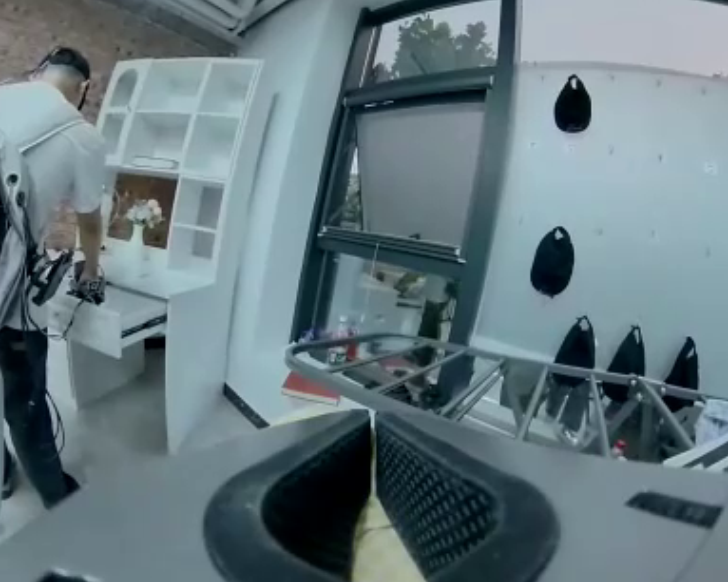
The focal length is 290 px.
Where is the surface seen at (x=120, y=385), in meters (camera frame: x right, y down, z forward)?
(-1.423, 0.580, 1.376)

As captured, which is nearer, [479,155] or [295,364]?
[295,364]

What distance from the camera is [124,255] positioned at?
1.363 m

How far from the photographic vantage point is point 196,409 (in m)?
1.286

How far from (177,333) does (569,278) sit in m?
1.513

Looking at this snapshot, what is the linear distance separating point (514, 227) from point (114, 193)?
222.6cm

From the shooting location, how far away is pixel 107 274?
1004 mm

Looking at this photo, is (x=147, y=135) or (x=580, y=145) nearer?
(x=580, y=145)

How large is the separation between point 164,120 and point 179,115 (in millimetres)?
169

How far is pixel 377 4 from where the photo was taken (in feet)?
4.248

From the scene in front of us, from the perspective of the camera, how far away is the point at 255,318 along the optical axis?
143.3 cm

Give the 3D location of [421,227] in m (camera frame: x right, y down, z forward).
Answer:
(0.274, -0.304, 1.339)

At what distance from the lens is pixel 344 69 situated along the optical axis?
1.410 m

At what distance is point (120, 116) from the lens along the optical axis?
1.164 meters

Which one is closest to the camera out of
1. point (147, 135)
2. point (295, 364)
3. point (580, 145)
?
point (295, 364)

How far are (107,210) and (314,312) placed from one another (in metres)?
1.445

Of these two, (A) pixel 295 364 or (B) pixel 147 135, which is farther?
(B) pixel 147 135

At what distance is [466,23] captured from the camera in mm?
1099

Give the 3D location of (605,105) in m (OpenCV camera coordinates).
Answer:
(0.939, -0.698, 0.778)

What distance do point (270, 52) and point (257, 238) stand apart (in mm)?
1290

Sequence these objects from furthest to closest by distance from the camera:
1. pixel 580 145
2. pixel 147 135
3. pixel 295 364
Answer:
pixel 147 135 > pixel 580 145 > pixel 295 364

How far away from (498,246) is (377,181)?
0.743 metres

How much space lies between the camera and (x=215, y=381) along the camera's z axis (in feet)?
4.909
